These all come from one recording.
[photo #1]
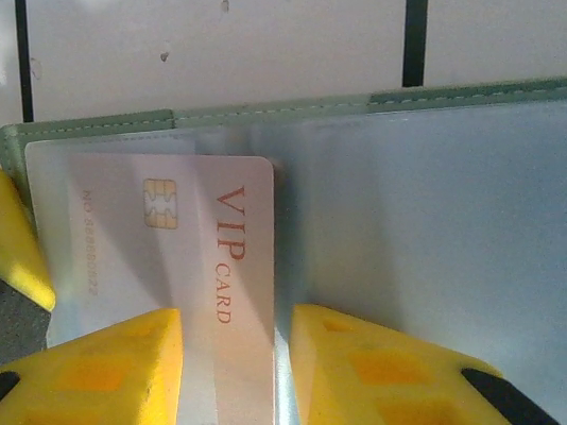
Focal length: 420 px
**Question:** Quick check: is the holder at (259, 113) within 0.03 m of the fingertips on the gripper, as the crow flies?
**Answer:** no

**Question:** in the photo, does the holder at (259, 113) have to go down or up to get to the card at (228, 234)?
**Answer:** down

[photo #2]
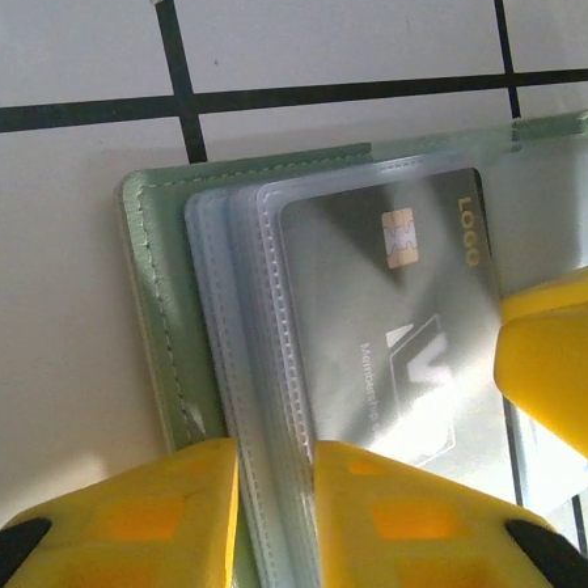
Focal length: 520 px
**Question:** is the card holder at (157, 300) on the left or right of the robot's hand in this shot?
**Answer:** left

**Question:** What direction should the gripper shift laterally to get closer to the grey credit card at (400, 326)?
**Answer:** right

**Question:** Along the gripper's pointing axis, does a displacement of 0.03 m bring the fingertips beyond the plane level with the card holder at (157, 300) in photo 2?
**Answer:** yes

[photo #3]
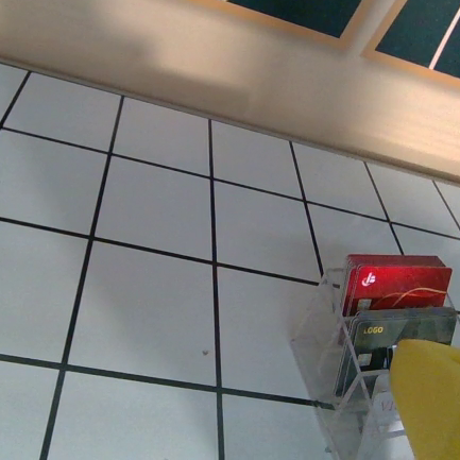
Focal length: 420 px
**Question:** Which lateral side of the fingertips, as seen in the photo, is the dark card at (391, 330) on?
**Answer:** right

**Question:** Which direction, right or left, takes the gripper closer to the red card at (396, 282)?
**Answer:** right

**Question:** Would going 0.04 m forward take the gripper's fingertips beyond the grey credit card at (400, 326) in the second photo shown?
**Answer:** yes

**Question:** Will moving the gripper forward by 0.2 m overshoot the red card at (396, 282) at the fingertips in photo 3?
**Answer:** yes

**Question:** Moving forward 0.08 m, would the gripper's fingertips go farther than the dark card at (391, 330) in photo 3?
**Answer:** no

